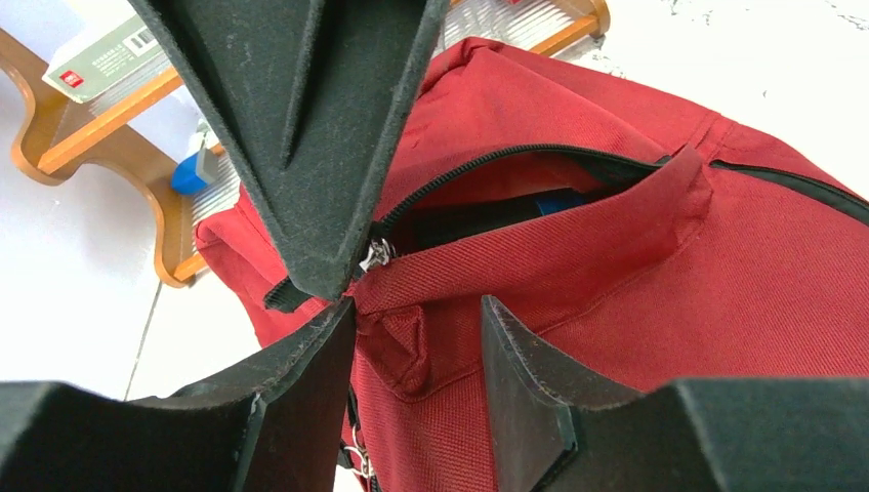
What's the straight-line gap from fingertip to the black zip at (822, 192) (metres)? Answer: 0.234
